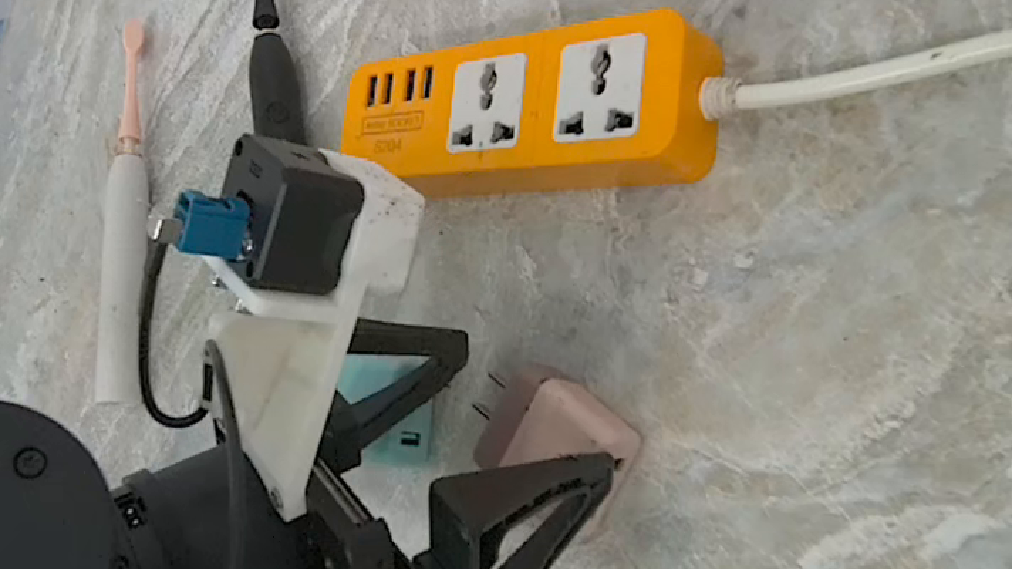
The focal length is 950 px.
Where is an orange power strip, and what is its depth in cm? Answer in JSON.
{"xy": [546, 110], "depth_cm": 34.6}
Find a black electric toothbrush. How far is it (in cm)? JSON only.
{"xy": [272, 63], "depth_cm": 47.4}
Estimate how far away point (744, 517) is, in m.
0.308
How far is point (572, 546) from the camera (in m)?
0.344
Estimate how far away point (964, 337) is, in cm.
27.6
